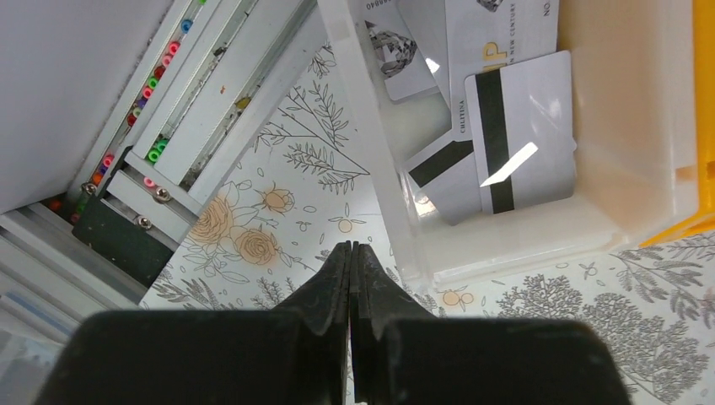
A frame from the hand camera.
Operator: Nearer to camera: the point at column 94, row 177, or the point at column 633, row 88? Reply in plain English.
Robot: The closer one is the point at column 633, row 88.
